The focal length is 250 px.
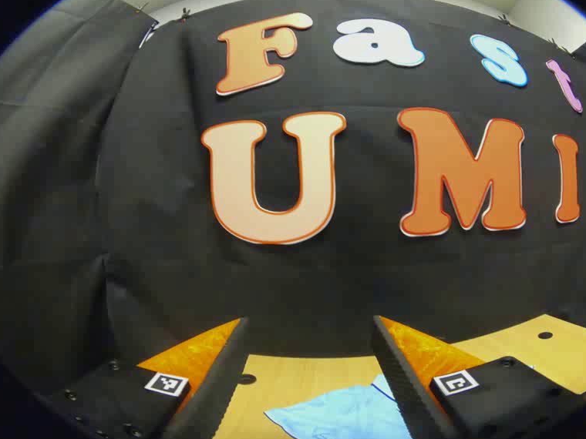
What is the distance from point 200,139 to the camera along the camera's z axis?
1.827ft

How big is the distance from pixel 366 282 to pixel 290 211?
24.8cm

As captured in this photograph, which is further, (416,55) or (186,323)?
(186,323)

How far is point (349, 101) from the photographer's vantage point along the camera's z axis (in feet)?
1.613

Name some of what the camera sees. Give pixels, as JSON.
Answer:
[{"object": "pale blue shirt", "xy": [350, 425]}, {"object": "light wooden table", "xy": [543, 353]}]

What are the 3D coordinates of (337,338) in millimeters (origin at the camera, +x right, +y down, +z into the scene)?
(105, 338, 541)

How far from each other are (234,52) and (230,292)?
2.365ft

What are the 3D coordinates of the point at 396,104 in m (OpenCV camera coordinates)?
(0.231, -0.299, 0.468)

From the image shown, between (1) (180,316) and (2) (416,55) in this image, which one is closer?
(2) (416,55)

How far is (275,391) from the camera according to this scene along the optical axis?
17.05 inches

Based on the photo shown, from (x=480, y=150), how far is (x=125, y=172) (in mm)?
852

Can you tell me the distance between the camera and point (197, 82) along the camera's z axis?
54.8 centimetres

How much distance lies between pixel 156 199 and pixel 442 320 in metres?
0.807

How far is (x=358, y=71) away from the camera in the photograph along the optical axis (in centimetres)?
47.4

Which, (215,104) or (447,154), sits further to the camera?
(215,104)

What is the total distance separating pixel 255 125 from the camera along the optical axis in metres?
0.527

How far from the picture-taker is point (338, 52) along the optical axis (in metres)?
0.471

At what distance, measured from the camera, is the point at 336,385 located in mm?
463
